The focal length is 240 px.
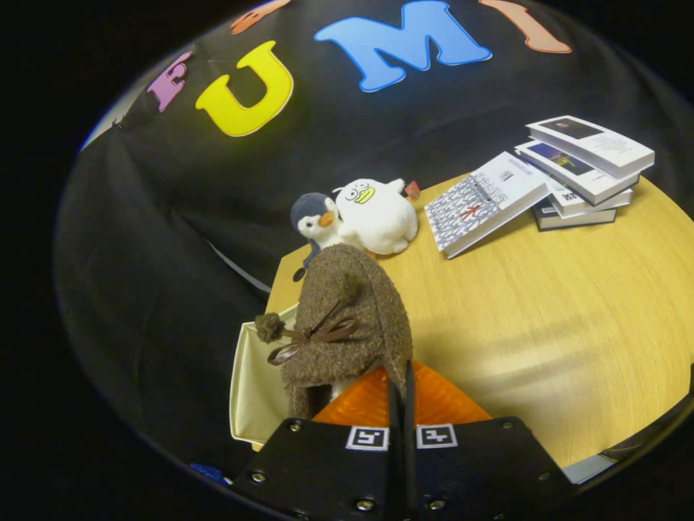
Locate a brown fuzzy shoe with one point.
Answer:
[355, 304]

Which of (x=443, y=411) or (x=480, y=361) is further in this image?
(x=480, y=361)

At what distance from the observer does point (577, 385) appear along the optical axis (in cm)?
15.0

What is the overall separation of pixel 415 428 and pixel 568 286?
343 mm

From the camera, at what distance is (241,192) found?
72.2cm

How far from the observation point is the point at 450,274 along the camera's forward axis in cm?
39.9

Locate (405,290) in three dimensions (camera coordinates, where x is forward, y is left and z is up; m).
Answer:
(0.449, -0.112, -0.066)

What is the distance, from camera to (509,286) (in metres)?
0.308

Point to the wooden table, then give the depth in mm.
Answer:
[547,326], 230 mm

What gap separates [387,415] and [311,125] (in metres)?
0.660

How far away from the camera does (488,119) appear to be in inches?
16.15

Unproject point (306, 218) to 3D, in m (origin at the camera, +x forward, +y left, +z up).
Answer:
(0.466, 0.082, 0.093)

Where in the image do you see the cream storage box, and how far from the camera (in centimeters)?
(251, 388), 33.3 centimeters

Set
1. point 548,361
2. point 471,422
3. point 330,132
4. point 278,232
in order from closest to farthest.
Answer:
point 471,422, point 548,361, point 330,132, point 278,232

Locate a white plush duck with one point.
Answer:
[378, 215]

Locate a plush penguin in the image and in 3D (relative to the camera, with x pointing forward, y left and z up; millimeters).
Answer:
[313,216], at (466, 69, 100)

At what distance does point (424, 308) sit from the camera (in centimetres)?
39.5

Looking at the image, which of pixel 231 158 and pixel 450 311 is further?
pixel 231 158

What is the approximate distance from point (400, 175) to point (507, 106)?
1.201ft

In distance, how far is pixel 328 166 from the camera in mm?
619

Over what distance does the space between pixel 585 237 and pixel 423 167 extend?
1.465ft

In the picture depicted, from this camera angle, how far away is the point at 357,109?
47.3 centimetres
